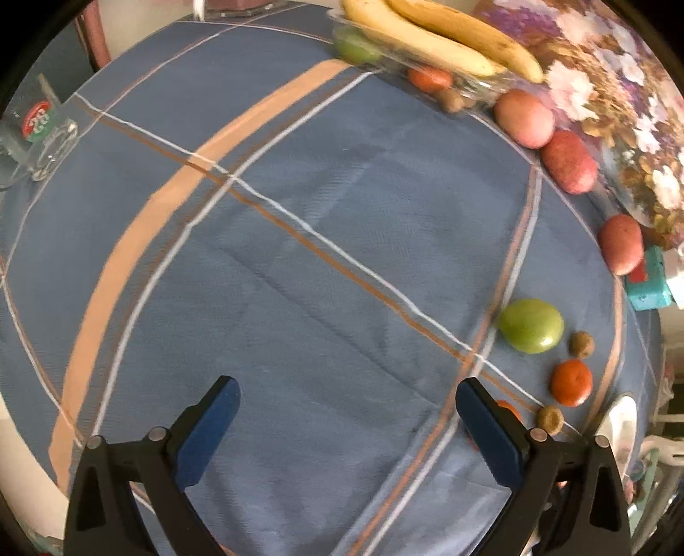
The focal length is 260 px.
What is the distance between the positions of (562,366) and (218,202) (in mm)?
271

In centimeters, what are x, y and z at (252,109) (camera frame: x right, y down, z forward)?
(-7.0, -14.4, 15.1)

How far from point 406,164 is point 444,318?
108mm

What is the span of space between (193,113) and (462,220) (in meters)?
0.22

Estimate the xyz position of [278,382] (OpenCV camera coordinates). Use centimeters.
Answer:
(-3.4, 4.2, 12.6)

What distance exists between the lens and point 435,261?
0.15m

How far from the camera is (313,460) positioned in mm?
122

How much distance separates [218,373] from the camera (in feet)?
0.40

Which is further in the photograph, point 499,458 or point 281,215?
point 281,215

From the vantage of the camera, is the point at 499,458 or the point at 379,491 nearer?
the point at 499,458

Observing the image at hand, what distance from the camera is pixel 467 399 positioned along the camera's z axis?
0.300 ft

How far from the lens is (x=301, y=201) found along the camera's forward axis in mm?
144

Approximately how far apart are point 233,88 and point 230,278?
17.1cm

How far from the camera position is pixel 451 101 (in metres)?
0.17

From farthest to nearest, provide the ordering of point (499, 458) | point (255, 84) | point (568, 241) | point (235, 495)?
point (568, 241) → point (255, 84) → point (235, 495) → point (499, 458)

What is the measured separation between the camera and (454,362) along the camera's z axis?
0.477ft

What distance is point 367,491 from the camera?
0.12m
